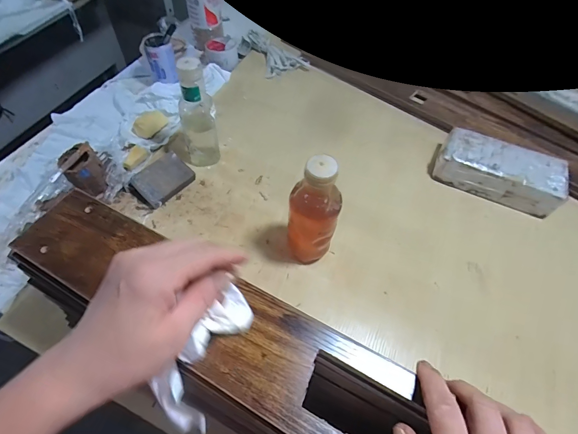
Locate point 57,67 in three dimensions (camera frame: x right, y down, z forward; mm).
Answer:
(-1064, -686, 1432)

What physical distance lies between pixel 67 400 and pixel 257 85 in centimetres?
76.4

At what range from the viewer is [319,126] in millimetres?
732

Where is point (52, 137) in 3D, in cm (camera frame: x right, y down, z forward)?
(-53.1, -17.8, 69.7)

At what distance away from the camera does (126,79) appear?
80.9 centimetres

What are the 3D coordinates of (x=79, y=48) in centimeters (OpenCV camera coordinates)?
(-99.4, -79.8, 148.3)

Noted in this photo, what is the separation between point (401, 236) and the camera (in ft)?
1.937

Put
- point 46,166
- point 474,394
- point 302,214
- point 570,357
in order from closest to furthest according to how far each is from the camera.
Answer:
point 474,394 < point 302,214 < point 570,357 < point 46,166

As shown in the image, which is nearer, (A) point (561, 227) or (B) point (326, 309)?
(B) point (326, 309)

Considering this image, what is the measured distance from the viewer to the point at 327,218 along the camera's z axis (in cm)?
44.5

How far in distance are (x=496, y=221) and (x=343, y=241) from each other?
285mm

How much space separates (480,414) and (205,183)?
0.529 metres

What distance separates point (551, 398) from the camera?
18.63 inches

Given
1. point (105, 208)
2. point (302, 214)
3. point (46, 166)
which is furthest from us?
point (46, 166)

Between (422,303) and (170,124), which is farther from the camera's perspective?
(170,124)

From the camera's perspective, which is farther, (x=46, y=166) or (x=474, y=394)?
(x=46, y=166)

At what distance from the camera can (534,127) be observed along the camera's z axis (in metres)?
0.745

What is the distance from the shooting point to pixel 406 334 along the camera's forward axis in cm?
49.2

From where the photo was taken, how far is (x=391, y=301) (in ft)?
1.698

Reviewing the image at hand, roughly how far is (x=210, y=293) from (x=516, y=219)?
0.617 meters

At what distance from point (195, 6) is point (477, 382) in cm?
97.4

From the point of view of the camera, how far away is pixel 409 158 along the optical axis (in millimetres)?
702

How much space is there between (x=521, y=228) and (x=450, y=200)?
12.5 cm
